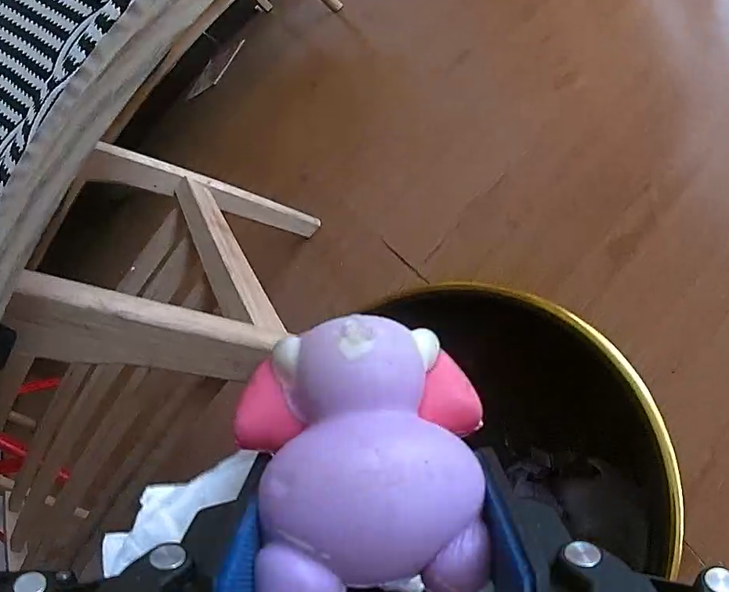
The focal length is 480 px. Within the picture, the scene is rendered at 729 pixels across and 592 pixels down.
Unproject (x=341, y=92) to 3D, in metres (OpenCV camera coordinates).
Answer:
(-0.052, -0.446, 0.987)

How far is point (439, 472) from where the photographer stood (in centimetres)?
10.0

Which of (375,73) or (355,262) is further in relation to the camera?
(375,73)

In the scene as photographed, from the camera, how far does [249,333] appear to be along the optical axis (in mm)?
374

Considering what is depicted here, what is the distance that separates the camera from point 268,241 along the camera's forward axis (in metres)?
0.902

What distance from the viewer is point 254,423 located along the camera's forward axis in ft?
0.381

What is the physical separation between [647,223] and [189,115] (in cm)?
150.1

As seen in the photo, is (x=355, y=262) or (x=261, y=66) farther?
(x=261, y=66)

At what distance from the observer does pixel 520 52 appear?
73.1 centimetres

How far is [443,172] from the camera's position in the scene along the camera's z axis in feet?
2.340

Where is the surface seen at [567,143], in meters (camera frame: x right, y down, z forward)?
(0.277, -0.217, 0.603)

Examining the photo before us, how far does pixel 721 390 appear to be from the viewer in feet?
1.222

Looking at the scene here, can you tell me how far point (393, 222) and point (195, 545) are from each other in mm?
666

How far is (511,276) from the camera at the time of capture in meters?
0.573

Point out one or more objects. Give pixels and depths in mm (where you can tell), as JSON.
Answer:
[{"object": "striped sofa", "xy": [6, 21]}, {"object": "purple squishy toy", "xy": [368, 467], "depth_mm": 97}]

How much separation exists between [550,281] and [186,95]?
164.2cm

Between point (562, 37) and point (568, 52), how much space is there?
4.8 centimetres

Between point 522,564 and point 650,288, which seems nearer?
point 522,564
